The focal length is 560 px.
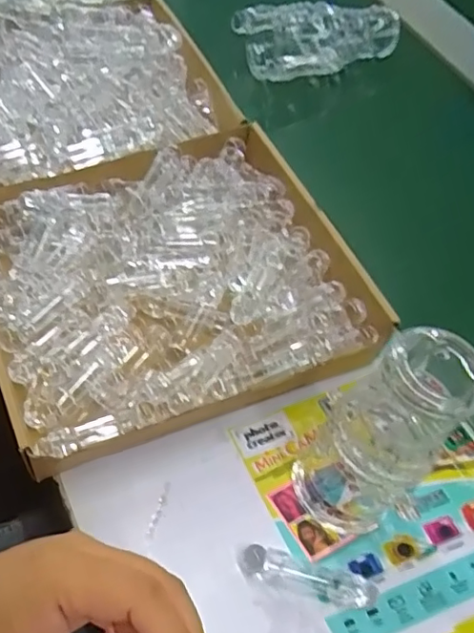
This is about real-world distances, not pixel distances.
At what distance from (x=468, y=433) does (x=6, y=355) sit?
1.277ft

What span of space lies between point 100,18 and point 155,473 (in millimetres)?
514

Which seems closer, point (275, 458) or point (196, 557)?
point (196, 557)

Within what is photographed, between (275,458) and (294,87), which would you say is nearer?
(275,458)

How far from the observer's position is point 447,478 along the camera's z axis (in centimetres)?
45.9

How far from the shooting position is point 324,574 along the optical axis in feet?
1.300

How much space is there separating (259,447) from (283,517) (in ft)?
0.199

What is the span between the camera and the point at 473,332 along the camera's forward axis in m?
0.875

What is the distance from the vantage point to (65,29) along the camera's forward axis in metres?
0.656

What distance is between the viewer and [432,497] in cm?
44.9

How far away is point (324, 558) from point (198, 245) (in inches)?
11.20

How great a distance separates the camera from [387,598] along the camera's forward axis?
39.5 cm

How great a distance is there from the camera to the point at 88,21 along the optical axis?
0.659m

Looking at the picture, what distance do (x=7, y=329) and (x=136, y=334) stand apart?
110 millimetres

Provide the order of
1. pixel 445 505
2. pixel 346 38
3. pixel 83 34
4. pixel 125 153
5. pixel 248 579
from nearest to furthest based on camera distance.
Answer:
pixel 248 579 → pixel 445 505 → pixel 125 153 → pixel 83 34 → pixel 346 38

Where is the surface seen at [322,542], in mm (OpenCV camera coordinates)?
(64, 173, 414)

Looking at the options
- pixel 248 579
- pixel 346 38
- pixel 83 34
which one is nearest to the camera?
pixel 248 579

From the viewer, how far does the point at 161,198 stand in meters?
0.527

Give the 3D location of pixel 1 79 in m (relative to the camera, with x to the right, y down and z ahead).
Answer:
(-0.257, -0.247, 0.624)

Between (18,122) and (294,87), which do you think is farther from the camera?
(294,87)

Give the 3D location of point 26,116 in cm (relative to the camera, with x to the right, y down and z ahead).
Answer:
(-22.1, -19.9, 59.6)

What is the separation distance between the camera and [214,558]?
15.61 inches

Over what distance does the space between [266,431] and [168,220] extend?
20.7cm
